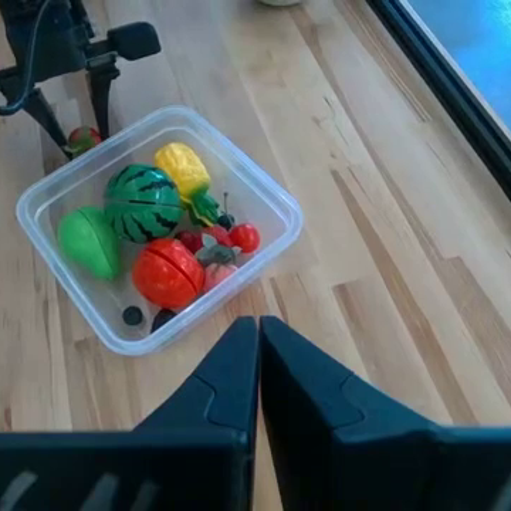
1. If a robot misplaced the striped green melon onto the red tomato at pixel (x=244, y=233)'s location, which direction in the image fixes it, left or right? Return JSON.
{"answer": "left"}
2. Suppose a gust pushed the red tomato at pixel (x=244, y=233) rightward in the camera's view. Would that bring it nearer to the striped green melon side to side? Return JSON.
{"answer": "no"}
